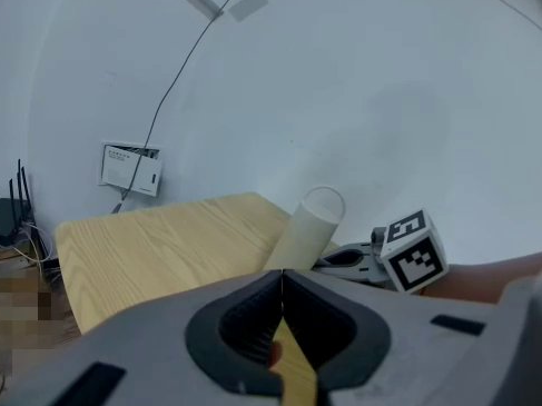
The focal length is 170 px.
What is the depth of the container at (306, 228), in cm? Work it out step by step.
Real size ≈ 5.8 cm
Edges: (288, 223), (328, 245)
Apparent size = sqrt((328 - 288)^2 + (245 - 223)^2) = 46 px
Distance from the camera = focal length * real size / apparent size = 170 * 5.8 / 46 = 21.4 cm
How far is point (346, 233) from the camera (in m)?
0.544
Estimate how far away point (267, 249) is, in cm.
37.4
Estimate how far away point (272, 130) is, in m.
0.640
